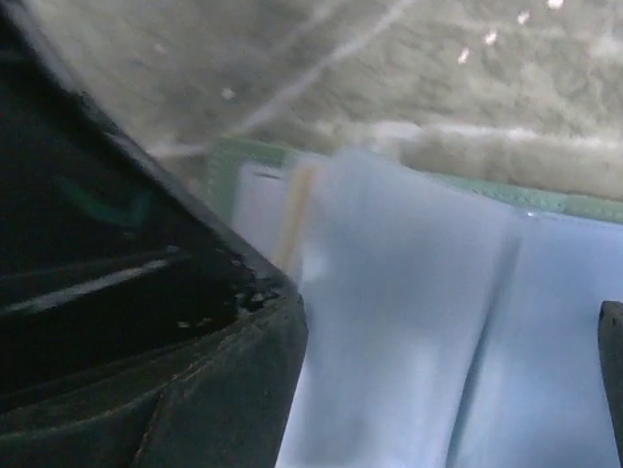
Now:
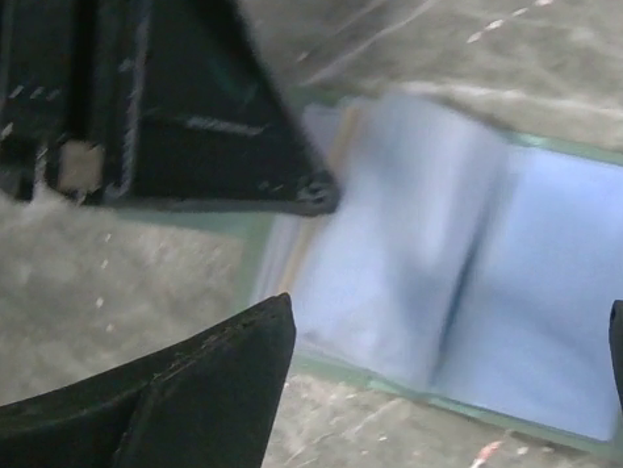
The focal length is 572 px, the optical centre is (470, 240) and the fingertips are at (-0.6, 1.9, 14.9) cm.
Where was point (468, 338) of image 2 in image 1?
[478, 456]
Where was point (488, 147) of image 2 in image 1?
[485, 222]
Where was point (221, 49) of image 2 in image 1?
[80, 151]
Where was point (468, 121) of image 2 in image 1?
[455, 191]
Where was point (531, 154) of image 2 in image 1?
[546, 220]
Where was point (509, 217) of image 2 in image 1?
[521, 305]
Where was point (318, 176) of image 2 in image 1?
[261, 285]
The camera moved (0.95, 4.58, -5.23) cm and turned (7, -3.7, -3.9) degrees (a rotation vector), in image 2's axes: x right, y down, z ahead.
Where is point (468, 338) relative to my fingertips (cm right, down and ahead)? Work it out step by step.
Same point in image 1: (478, 456)
Lens distortion: small
With the camera's turn undone = (478, 456) rotated by (-7, 3.7, 3.9) degrees = (498, 542)
Parallax in y = 542 - 338 = 204 px
Pixels from centre = 542 - 240 = 302 px
Depth = (focal length * move down - pixels from centre * move ahead) / parallax = (572 * 4.58 - 302 * (-5.23)) / 204 = (2619.76 - (-1579.46)) / 204 = 4199.22 / 204 = 20.6 cm
Right of the camera = (x - centre x) * depth / focal length = (468 - 470) * 20.6 / 572 = -0.1 cm
Down from the camera = (y - centre y) * depth / focal length = (338 - 240) * 20.6 / 572 = 3.5 cm
Offset = (right, down, depth) - fingertips = (-0.1, 3.5, 20.6) - (-0.6, 1.9, 14.9) = (0.5, 1.6, 5.7) cm
Would the fingertips close on that exact spot? no
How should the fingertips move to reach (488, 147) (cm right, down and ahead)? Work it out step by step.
Same point in image 1: (485, 222)
Lens distortion: small
With the camera's turn undone = (485, 222) rotated by (-7, 3.7, 3.9) degrees = (521, 294)
Parallax in y = 294 - 147 = 147 px
Pixels from centre = 294 - 240 = 54 px
Depth = (focal length * move down - pixels from centre * move ahead) / parallax = (572 * 4.58 - 54 * (-5.23)) / 147 = (2619.76 - (-282.42)) / 147 = 2902.18 / 147 = 19.7 cm
Right of the camera = (x - centre x) * depth / focal length = (488 - 470) * 19.7 / 572 = 0.6 cm
Down from the camera = (y - centre y) * depth / focal length = (147 - 240) * 19.7 / 572 = -3.2 cm
Offset = (right, down, depth) - fingertips = (0.6, -3.2, 19.7) - (-0.6, 1.9, 14.9) = (1.2, -5.1, 4.8) cm
Would the fingertips close on that exact spot? no
